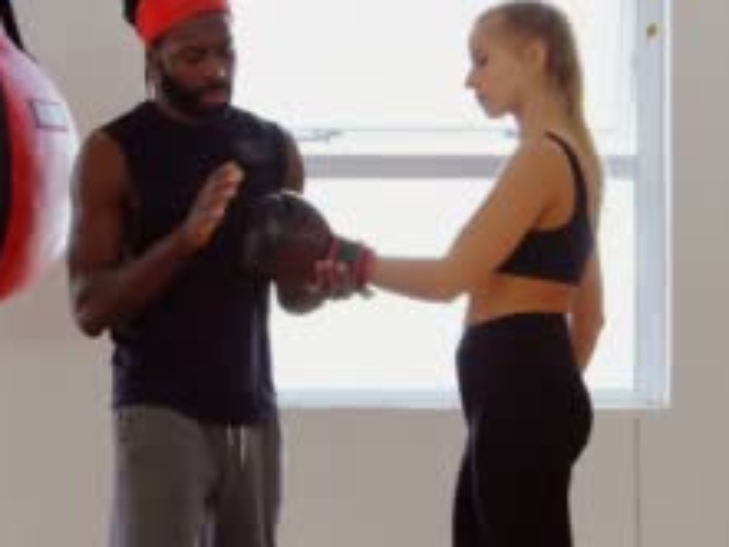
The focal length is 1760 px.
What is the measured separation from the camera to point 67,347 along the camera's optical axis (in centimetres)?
368

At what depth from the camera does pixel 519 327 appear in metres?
2.67

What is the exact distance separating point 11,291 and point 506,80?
825 millimetres

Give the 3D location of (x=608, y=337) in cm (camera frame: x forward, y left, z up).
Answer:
(385, -54, -14)

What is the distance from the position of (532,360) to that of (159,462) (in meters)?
0.61

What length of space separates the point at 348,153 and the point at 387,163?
89 millimetres

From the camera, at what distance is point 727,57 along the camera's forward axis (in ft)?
12.2

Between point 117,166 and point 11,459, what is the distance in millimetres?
1085

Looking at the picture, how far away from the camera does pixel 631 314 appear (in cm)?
386

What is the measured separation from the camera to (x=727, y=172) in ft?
12.2

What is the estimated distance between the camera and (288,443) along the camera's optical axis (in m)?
3.69

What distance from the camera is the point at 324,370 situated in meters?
3.85

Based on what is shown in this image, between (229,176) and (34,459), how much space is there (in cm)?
125

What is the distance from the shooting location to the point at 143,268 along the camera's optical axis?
8.89 feet

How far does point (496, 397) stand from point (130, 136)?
73 centimetres

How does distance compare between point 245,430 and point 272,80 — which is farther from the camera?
point 272,80

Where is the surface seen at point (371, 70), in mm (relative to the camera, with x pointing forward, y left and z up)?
(3882, -15, 443)

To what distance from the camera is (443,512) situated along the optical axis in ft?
12.0

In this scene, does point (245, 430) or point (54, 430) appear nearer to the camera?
point (245, 430)

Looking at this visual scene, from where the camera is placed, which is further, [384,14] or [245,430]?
[384,14]

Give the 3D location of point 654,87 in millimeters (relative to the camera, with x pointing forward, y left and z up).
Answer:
(3831, -629, 403)
